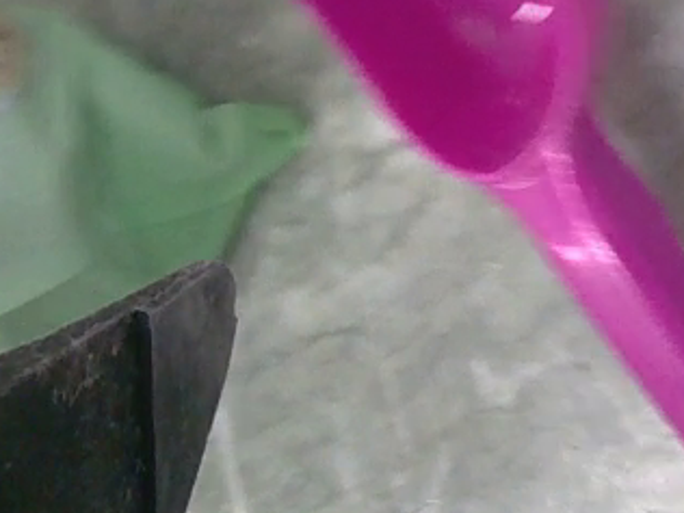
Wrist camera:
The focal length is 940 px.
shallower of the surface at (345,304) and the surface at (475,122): the surface at (475,122)
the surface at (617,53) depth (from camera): 21.6 cm
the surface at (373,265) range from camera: 28.1 cm
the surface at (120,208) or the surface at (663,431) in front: the surface at (663,431)
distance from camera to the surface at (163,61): 30.5 cm
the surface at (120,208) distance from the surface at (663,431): 16.2 cm
